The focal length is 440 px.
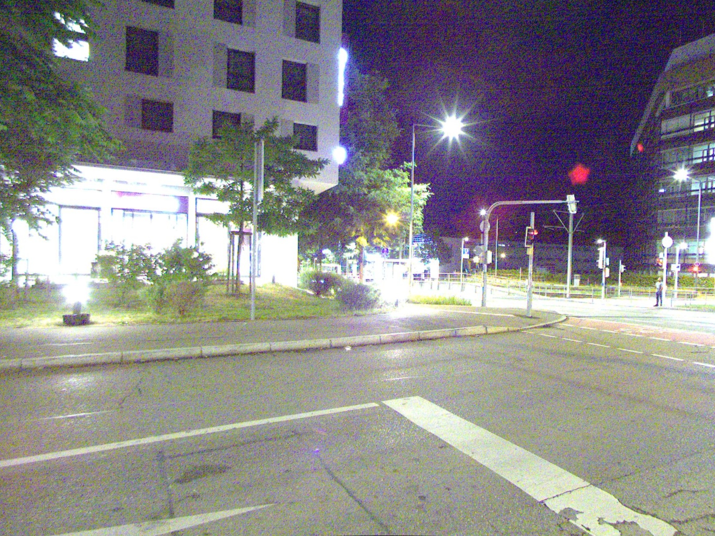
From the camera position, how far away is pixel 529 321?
12.5m

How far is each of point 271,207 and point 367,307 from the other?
4.20 metres

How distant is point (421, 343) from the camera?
27.3 ft

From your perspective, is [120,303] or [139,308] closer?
[139,308]

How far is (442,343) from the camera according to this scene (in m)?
8.36

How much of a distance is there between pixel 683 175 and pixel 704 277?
14.2m

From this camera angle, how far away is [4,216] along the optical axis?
30.5 feet

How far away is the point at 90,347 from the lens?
21.6 ft

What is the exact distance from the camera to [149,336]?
24.5 feet

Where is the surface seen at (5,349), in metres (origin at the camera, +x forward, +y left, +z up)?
(6.29, 4.74, -1.05)

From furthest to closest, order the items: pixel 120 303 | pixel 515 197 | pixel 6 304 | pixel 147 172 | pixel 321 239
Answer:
pixel 321 239, pixel 515 197, pixel 147 172, pixel 120 303, pixel 6 304

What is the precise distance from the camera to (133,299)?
11.8 meters

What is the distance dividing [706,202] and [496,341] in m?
58.7

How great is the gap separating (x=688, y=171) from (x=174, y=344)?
6541 centimetres

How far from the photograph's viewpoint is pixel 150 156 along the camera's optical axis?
765 inches

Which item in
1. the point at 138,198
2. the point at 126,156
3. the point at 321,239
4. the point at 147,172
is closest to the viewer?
the point at 126,156

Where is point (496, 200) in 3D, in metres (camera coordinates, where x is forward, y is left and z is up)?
(22.10, -7.12, 3.33)

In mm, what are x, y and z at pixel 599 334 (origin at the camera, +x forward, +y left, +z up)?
(9894, -5652, -1503)

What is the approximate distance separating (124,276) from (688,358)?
12058 millimetres

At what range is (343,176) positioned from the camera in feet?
104

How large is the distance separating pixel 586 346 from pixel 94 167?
17321 millimetres

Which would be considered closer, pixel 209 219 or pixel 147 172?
pixel 209 219
